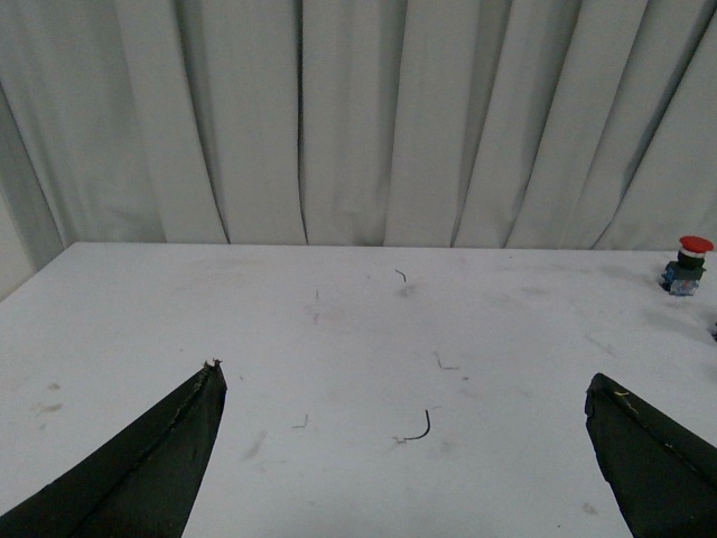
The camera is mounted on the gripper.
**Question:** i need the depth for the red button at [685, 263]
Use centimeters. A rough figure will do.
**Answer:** It's roughly 59 cm from the lens.

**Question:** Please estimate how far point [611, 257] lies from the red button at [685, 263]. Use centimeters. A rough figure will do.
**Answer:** roughly 12 cm

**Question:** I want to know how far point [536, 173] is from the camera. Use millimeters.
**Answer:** Close to 616 mm.

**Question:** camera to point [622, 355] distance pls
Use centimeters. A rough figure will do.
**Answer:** Looks like 50 cm.

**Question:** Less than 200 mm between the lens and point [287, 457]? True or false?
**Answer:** false

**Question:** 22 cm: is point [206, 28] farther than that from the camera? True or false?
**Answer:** true

